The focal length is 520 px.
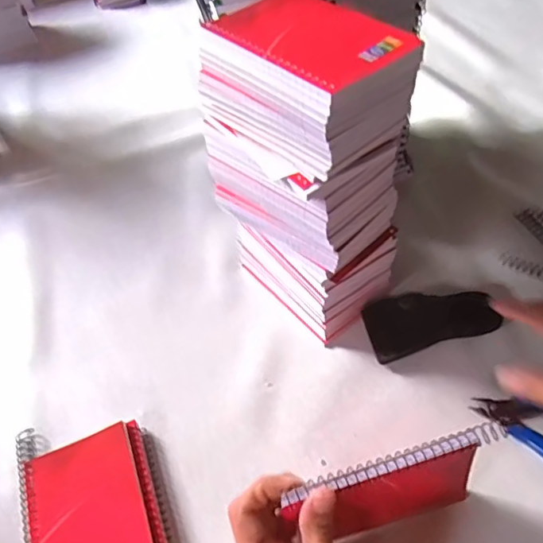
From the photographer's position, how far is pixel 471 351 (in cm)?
46.2

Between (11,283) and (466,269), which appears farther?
(11,283)

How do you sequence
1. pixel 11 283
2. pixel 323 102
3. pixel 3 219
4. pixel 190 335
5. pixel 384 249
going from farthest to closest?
pixel 3 219 > pixel 11 283 > pixel 190 335 > pixel 384 249 > pixel 323 102

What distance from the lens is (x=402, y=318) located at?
0.478 meters

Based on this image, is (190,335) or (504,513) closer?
(504,513)

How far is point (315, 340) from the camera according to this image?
0.481 meters

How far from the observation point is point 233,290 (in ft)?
1.746

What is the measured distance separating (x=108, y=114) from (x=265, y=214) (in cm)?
45.1

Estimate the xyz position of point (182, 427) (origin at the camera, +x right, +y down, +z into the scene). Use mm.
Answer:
(-75, 132, 446)

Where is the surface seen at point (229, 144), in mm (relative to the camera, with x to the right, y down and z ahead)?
(-32, -98, 396)

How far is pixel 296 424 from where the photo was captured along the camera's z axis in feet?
1.427

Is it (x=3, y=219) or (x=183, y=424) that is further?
(x=3, y=219)

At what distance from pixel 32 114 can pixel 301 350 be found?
574 millimetres

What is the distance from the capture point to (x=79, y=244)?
0.598 m

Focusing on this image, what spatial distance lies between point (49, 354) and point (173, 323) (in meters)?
0.122

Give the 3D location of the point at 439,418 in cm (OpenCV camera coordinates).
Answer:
(13.5, 11.8, 41.8)

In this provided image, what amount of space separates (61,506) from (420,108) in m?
0.603

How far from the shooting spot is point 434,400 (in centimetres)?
43.0

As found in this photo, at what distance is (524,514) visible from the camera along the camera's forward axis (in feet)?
1.230

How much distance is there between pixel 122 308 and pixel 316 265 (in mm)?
230

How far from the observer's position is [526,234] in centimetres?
52.6

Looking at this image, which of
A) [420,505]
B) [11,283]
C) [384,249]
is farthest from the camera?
[11,283]

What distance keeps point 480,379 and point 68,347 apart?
1.258 ft
